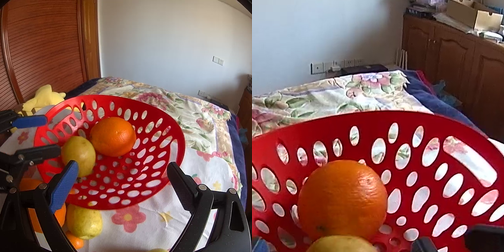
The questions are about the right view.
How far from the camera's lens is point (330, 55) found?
1.990m

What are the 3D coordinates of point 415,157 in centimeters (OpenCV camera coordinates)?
(4.0, 3.3, 28.1)

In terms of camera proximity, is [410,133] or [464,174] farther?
[410,133]

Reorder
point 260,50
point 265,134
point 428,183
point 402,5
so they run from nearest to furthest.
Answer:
point 265,134 → point 428,183 → point 260,50 → point 402,5

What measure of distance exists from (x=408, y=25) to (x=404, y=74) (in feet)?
2.900

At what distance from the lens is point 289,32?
1759mm

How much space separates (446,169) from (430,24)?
1.790 metres

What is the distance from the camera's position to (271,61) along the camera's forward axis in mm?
1788

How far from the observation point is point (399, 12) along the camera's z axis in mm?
2059

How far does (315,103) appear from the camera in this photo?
42.56 inches

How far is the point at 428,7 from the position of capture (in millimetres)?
1871

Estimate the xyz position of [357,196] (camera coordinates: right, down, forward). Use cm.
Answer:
(-1.6, 5.5, 20.8)

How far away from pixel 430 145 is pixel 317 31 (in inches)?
70.00

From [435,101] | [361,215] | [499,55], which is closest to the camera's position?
[361,215]

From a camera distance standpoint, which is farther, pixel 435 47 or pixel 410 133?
pixel 435 47

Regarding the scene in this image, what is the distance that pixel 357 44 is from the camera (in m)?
2.046

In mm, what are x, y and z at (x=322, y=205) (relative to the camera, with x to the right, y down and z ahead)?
(-42, 60, 196)

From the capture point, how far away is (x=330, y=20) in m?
1.856

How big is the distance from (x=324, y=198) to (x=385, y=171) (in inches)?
4.02

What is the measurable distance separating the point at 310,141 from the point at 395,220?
0.123m

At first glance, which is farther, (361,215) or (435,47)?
(435,47)

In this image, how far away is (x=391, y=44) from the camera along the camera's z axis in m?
2.184

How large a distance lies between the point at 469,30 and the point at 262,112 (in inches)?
50.00
